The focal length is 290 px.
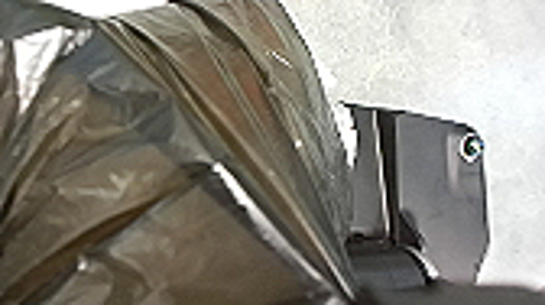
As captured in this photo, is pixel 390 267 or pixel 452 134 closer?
pixel 390 267

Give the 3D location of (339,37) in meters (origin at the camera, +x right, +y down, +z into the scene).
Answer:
(0.197, -0.342, 0.873)

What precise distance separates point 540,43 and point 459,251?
1.07 m

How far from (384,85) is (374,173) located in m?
0.48

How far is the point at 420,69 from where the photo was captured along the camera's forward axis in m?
0.97

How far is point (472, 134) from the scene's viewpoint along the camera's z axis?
60.1cm

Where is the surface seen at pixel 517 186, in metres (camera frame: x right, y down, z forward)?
(0.957, 0.133, 1.148)

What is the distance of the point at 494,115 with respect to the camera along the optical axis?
42.43 inches

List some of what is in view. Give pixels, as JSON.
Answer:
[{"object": "trash bag", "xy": [167, 176]}]

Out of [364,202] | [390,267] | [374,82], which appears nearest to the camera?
[390,267]

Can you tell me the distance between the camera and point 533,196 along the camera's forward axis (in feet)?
3.88

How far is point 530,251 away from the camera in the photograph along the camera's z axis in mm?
1193

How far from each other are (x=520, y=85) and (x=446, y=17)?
42.3cm

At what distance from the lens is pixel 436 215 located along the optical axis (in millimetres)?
562

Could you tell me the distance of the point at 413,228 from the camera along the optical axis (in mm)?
540

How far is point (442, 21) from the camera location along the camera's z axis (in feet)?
3.25

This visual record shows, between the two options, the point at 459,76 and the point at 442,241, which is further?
the point at 459,76

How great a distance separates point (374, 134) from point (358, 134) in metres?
0.04
